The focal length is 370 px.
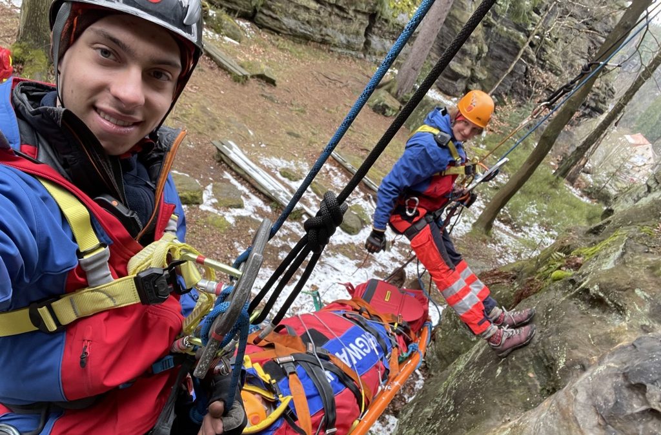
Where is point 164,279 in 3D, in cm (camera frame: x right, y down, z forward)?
(-56, 21, 126)

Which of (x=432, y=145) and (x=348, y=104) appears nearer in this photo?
(x=432, y=145)

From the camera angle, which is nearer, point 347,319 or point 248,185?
point 347,319

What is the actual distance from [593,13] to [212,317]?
26.0 meters

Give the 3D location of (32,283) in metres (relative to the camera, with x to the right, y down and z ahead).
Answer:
(-0.89, 0.20, 1.10)

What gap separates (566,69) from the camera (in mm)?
20281

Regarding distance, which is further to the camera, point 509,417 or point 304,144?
point 304,144

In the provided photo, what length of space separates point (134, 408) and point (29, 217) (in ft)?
2.82

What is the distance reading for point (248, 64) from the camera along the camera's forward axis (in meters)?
10.3

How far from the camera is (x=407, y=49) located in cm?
1723

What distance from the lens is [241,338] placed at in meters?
1.38

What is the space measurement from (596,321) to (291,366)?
7.40 feet

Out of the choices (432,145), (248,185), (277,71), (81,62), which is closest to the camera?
(81,62)

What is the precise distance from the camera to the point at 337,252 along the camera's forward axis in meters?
6.20

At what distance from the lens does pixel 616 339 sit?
2.48 metres

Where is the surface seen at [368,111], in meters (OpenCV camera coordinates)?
(1.29, -3.63, 12.68)

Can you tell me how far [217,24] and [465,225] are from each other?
9.12 metres

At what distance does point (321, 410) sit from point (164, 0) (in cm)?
230

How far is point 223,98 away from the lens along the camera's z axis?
28.2ft

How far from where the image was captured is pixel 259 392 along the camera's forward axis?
2162 millimetres

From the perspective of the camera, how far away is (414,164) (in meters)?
3.89

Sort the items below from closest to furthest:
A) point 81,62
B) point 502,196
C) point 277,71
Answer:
point 81,62
point 502,196
point 277,71

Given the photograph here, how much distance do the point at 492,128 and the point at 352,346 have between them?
13.7 meters
